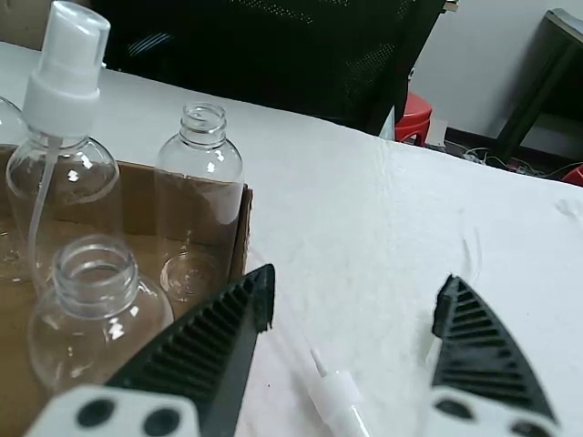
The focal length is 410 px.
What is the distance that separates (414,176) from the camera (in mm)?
386

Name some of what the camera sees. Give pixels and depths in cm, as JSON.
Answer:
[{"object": "box", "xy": [138, 201], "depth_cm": 24.2}, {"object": "open bottle", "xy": [92, 305], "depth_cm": 10.3}]

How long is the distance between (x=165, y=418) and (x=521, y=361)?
7.1 cm

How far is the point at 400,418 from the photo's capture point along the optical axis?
20.9cm

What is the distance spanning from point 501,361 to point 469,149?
6.507 feet

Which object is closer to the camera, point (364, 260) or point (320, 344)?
point (320, 344)

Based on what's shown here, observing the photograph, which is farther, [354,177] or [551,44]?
[551,44]

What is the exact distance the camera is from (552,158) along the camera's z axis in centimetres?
188.2

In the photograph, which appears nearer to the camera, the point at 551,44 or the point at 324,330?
the point at 324,330

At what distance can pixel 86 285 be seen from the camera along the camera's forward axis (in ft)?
0.33

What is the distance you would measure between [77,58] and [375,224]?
0.775ft

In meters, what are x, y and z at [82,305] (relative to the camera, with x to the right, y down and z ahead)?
(-0.054, 0.022, 0.103)

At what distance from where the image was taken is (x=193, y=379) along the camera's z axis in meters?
0.09

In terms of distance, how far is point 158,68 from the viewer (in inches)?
21.77

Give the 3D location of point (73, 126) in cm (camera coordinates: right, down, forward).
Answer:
(-8.2, -3.3, 14.9)

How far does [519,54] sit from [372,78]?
1.47m

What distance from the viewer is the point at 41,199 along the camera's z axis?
155 mm

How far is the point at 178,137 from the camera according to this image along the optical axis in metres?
0.18
